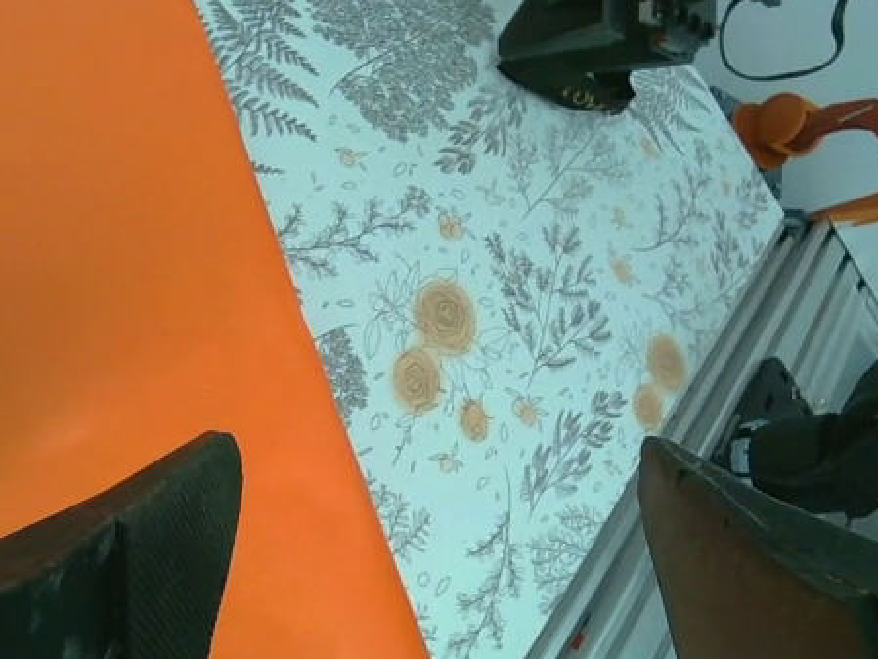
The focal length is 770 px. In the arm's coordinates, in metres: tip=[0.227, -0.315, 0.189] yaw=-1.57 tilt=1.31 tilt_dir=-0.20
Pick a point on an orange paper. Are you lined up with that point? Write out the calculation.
Orange paper: pixel (8, 216)
Where the gripper would land, going straight down: (160, 547)
Error right in the picture ≈ -0.075 m
Error up in the picture ≈ 0.093 m
Picture right, in the arm's axes = (cos(yaw), sin(yaw)) = (cos(-1.57), sin(-1.57)) = (0.001, -1.000)
Picture up, in the arm's axes = (-sin(yaw), cos(yaw)) = (1.000, 0.001)
Move = error right × picture right + error up × picture up = -0.075 × (0.001, -1.000) + 0.093 × (1.000, 0.001) = (0.093, 0.075) m
Target = tip + move = (0.227, -0.315) + (0.093, 0.075) = (0.320, -0.240) m
Length of the move = √(0.093² + 0.075²) = 0.119 m
Lined up (within 0.02 m)? 0.119 ≥ 0.02, so no
